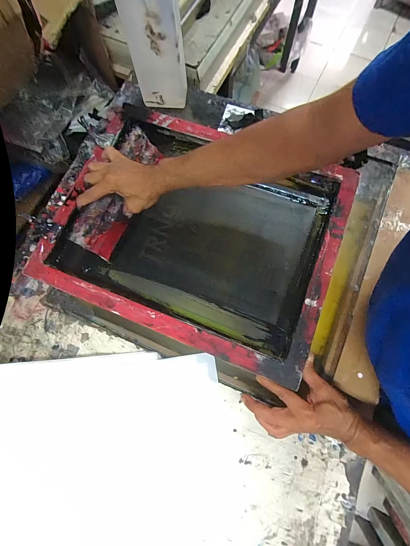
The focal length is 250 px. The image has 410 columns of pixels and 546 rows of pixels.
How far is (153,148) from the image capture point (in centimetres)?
48.2

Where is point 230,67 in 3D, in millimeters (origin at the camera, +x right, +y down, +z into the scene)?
(69, -557, 666)

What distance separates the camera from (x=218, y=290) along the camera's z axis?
453 mm

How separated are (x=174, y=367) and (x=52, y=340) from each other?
22.8 centimetres

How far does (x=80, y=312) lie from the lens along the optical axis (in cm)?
45.7

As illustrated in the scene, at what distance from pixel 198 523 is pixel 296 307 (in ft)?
1.230

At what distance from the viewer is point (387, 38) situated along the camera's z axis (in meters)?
1.742

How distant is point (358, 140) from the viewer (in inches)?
11.54

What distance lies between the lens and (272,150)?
33.4 cm

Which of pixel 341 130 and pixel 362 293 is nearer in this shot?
pixel 341 130

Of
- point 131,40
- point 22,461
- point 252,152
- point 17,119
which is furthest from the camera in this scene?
point 17,119

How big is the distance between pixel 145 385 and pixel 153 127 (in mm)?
507

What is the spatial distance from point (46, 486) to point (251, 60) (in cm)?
171.0

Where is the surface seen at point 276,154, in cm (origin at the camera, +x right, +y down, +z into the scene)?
(9.8, -16.2, 33.4)

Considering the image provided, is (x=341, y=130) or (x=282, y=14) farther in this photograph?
(x=282, y=14)

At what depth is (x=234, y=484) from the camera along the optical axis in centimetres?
39.0

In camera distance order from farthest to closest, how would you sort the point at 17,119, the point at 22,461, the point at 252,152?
1. the point at 17,119
2. the point at 22,461
3. the point at 252,152

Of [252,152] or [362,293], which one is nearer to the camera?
[252,152]

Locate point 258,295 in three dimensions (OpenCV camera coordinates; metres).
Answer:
(0.098, 0.042, 0.447)

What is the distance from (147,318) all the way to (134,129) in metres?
0.339

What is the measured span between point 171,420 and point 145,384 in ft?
0.246

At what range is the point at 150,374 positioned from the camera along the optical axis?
0.430m

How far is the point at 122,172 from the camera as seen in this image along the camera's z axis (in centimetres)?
39.5
